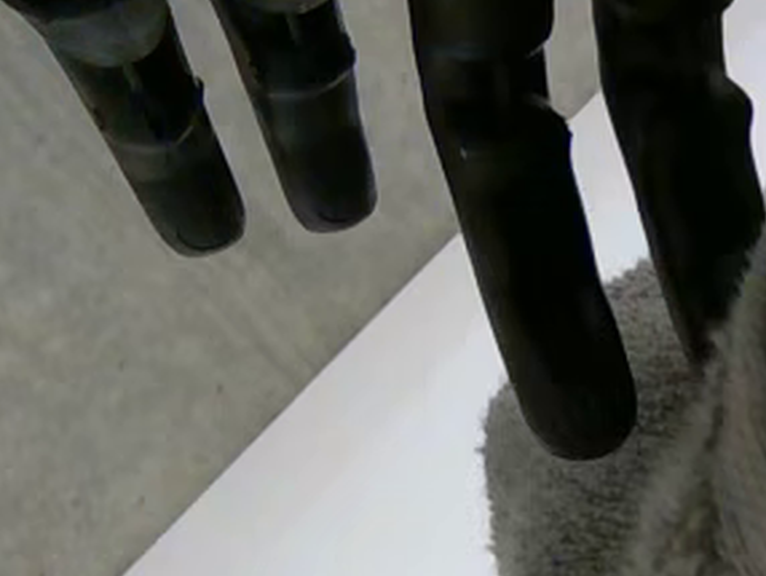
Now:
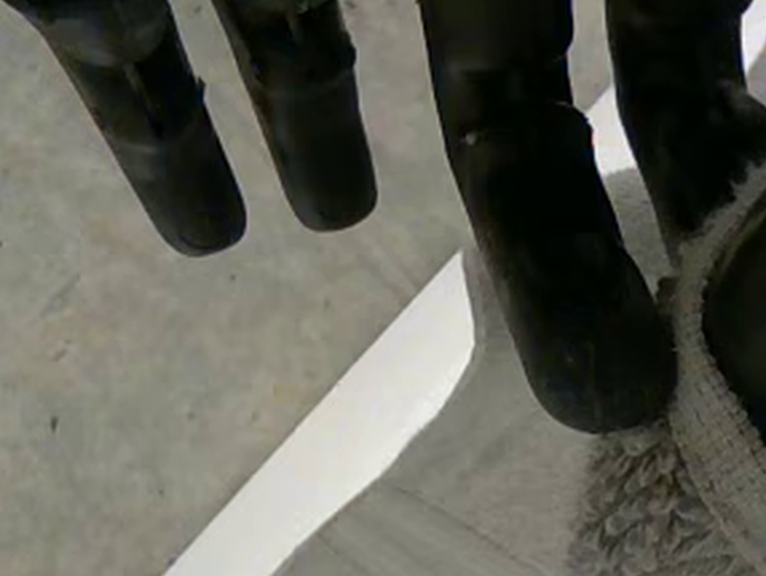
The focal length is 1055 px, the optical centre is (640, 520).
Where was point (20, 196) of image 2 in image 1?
out of view
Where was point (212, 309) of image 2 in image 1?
[101, 396]
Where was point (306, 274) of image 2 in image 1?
[199, 360]
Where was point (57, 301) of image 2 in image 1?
out of view
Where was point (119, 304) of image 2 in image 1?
[3, 392]
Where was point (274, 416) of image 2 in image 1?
[162, 501]
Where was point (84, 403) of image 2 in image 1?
out of view
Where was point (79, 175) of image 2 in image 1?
out of view
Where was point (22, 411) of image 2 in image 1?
out of view
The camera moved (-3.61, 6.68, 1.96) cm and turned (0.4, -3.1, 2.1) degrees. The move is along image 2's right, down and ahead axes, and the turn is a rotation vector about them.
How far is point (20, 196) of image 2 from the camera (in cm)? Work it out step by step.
Same point in image 1: out of view, so can't triangulate
Depth: about 55.7 cm
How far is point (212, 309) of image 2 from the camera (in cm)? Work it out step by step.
Same point in image 1: (101, 396)
Lens distortion: small
Corrected for the turn = (101, 396) rotated by (-0.4, 3.1, -2.1) degrees = (168, 425)
Parallax in y = 425 - 309 = 116 px
Pixels from centre = 425 - 520 = -95 px
Depth = (focal length * move down - pixels from centre * move ahead) / parallax = (1055 * 6.68 - (-95) * 1.96) / 116 = (7047.4 - (-186.2)) / 116 = 7233.6 / 116 = 62.4 cm
